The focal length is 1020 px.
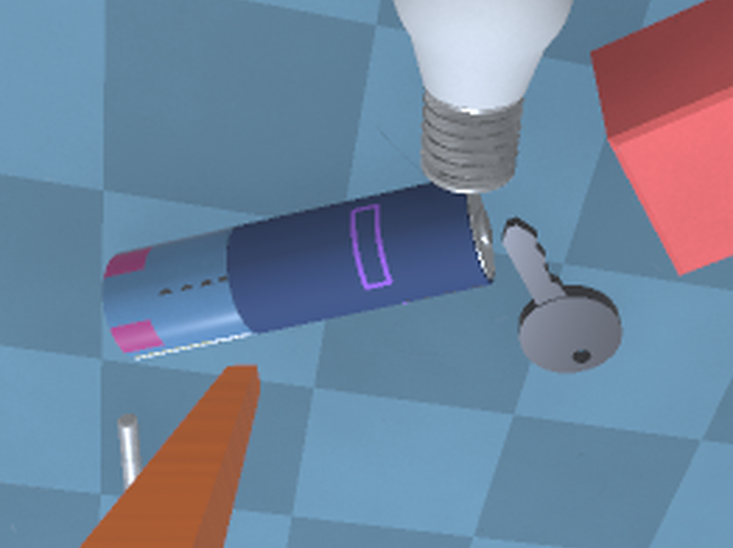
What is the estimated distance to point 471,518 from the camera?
25.9 centimetres

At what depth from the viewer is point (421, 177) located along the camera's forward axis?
194 millimetres

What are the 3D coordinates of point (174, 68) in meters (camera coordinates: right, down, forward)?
(-0.033, -0.037, 0.184)

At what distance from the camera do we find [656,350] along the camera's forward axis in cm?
21.9

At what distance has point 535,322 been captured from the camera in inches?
8.30

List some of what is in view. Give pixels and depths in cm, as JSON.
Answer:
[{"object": "bulb", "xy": [479, 23], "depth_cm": 14.2}, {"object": "block", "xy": [720, 130], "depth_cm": 14.6}, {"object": "battery", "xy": [297, 269], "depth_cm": 18.7}]

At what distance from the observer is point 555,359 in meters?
0.217

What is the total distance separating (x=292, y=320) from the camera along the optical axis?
193 mm

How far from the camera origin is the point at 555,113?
7.18 inches

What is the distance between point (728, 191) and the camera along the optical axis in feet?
0.504
